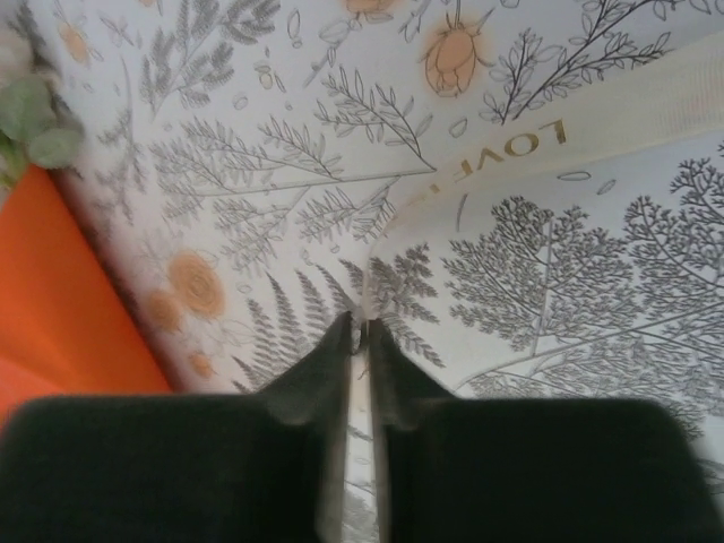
To shrink the gap between the leaf at <28, 113> and the ribbon at <634, 108>, which way in the picture should the leaf at <28, 113> be slid, right or left?
right
From the camera's view, which way would the leaf at <28, 113> have to be slid to move it toward the gripper, right or left?
right
If this scene were split into depth-ordered layers for compositing, would the layer for the leaf at <28, 113> sit above the layer for the ribbon at <634, 108>?
no
